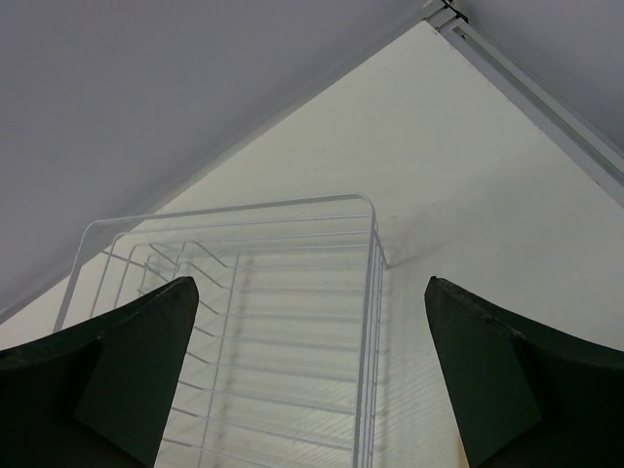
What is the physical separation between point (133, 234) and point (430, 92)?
502mm

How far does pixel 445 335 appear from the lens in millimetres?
126

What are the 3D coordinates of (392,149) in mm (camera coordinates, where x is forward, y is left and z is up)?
(473, -103, 102)

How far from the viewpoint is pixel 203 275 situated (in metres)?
0.538

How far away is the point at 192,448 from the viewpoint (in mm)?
446

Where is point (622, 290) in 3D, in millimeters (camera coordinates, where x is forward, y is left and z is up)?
(319, -264, -49)

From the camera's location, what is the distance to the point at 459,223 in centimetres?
40.2

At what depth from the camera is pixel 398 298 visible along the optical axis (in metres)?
0.403

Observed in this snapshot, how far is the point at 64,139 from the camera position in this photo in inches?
20.50

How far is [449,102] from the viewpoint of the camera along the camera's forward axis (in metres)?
0.460

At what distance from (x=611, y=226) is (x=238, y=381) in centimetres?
41.3

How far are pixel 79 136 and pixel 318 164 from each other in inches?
13.05

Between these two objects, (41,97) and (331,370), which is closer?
(331,370)

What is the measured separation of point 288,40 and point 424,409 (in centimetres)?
47.8

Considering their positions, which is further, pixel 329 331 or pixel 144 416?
pixel 329 331

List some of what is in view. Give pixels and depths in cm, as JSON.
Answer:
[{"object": "metal strip", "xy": [542, 95], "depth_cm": 42.7}]

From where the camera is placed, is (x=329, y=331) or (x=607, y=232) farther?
(x=329, y=331)

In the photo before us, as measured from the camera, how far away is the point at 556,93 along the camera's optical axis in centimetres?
42.4
